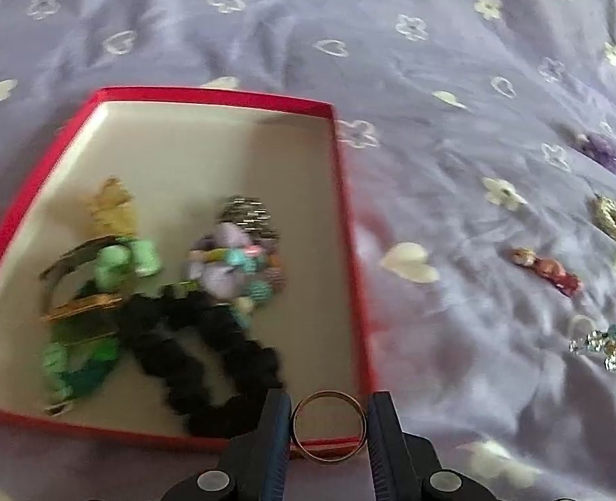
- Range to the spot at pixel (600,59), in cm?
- Around 50.4 cm.
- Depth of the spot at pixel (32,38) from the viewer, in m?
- It's 0.364 m away.
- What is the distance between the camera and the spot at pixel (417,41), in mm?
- Its depth is about 495 mm.
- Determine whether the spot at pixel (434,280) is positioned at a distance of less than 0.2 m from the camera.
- No
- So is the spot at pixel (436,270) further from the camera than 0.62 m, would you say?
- No
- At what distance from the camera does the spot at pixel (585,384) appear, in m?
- It's about 0.200 m away.
